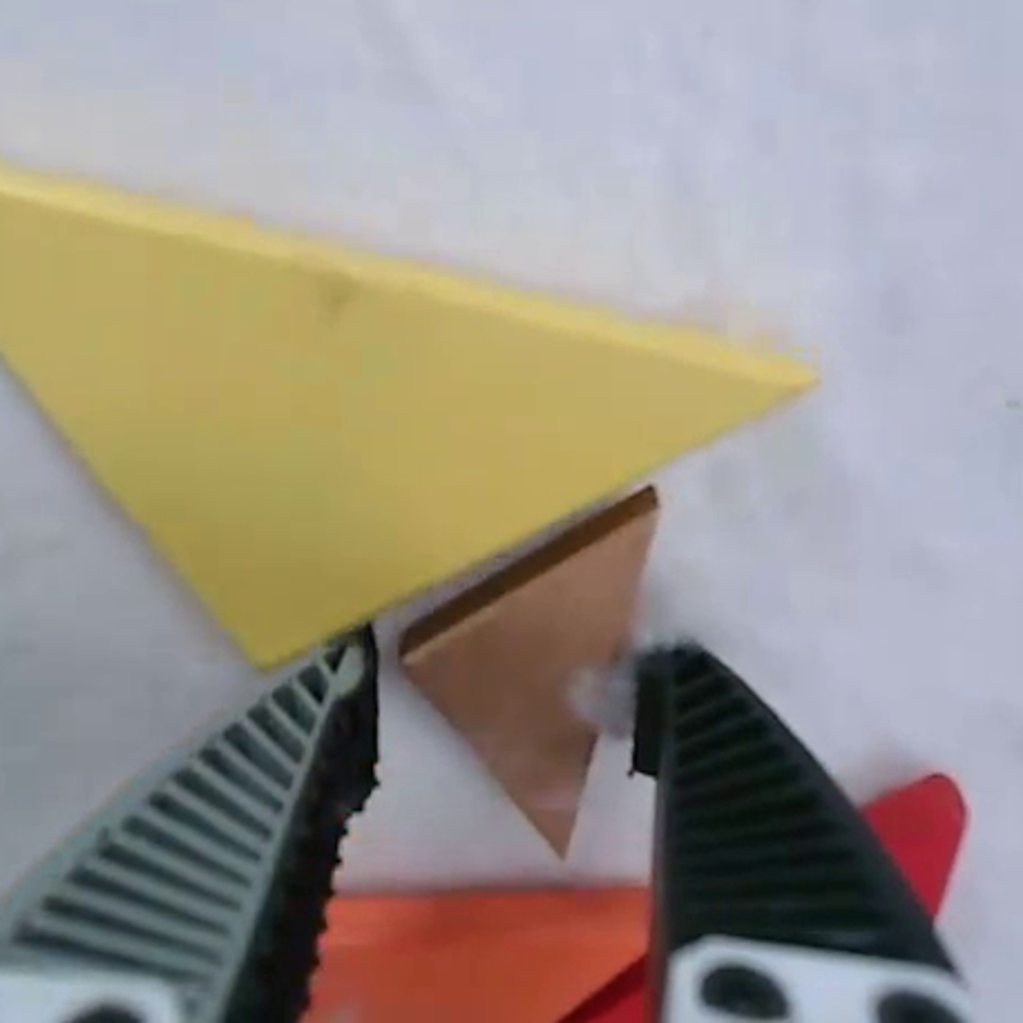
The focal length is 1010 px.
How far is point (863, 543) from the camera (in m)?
0.116
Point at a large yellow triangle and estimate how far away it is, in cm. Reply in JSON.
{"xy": [300, 432], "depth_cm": 11.0}
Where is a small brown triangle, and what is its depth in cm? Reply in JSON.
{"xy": [532, 657], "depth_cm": 12.2}
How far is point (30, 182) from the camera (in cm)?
10.3
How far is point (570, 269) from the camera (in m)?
0.105
